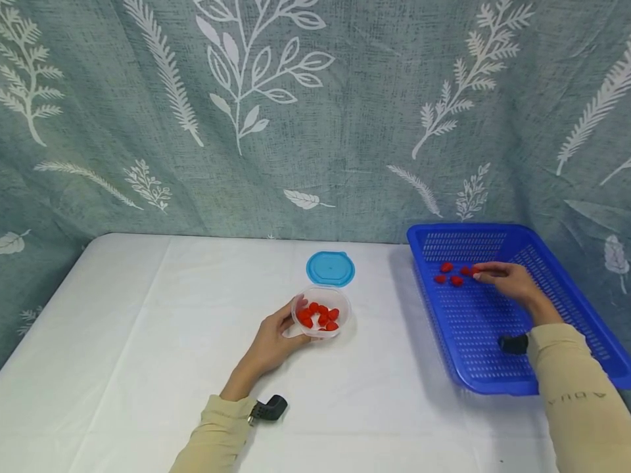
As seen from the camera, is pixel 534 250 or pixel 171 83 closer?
pixel 171 83

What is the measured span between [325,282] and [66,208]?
1.729ft

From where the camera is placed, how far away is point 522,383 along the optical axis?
0.444m

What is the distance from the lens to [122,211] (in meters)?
0.689

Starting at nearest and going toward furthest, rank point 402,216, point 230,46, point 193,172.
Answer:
1. point 230,46
2. point 193,172
3. point 402,216

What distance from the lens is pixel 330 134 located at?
526 mm

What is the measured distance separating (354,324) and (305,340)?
106 mm

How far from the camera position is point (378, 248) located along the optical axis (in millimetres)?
734

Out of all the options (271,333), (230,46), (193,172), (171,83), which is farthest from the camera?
(193,172)

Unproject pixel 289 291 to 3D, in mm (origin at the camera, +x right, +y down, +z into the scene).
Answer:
(-53, 128, 675)

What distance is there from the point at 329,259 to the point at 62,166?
534mm

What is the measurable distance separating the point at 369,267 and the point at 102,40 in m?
0.590

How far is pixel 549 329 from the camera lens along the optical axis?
455 millimetres

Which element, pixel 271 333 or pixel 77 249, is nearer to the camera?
pixel 271 333

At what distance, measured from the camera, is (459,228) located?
2.179 ft

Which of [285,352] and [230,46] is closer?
[230,46]

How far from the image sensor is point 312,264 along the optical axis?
0.696 meters

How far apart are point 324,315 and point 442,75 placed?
462 mm

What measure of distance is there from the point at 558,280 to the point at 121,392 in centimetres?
76.7

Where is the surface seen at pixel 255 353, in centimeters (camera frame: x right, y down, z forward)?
(-9.2, 20.0, 49.9)

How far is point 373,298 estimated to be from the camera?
25.27 inches

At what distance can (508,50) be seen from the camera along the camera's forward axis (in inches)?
16.47

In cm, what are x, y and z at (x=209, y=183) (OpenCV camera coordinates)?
(-19.8, -11.0, 60.7)
